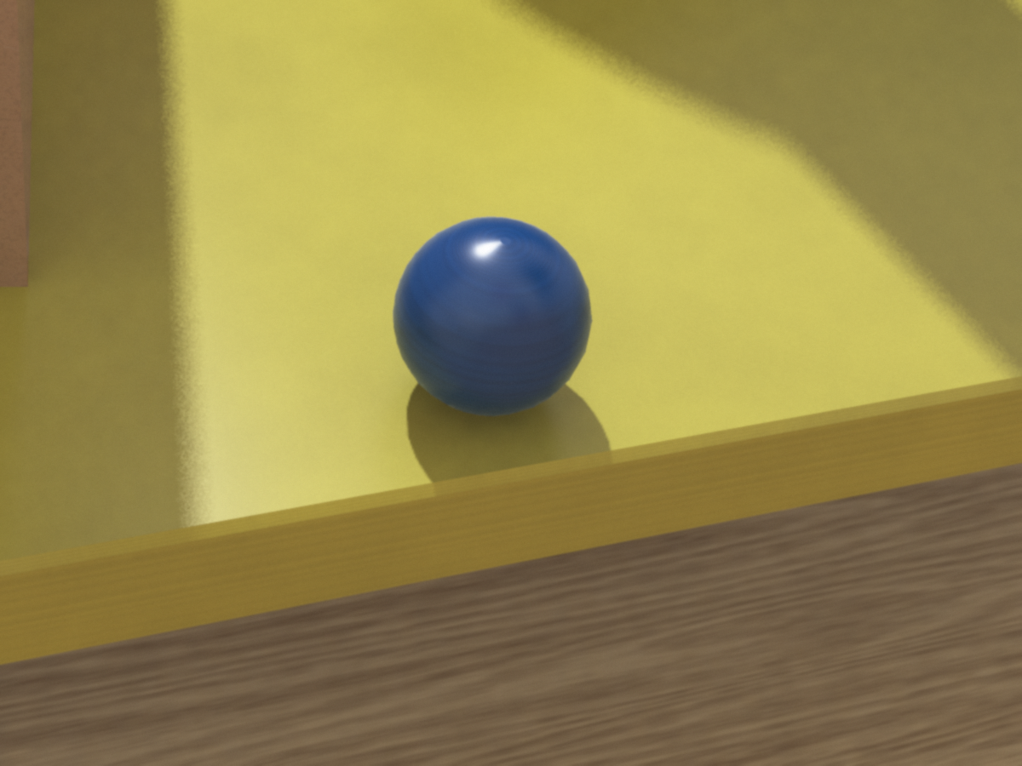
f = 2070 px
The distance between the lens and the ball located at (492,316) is 39.4 centimetres.
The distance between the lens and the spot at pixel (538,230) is 40.9 centimetres.
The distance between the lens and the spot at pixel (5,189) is 41.2 centimetres.
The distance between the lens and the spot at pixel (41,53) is 48.9 centimetres.
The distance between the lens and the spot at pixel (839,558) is 168.1 centimetres.
